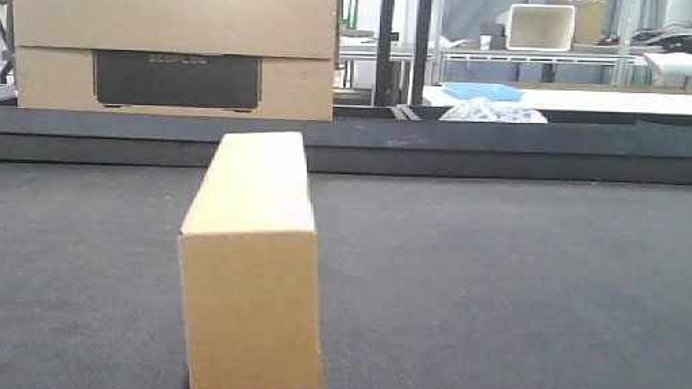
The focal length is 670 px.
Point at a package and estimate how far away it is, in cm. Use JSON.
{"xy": [248, 242], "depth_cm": 23.5}
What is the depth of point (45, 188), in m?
0.863
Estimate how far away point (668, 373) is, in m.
0.458
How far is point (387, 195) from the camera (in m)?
0.877
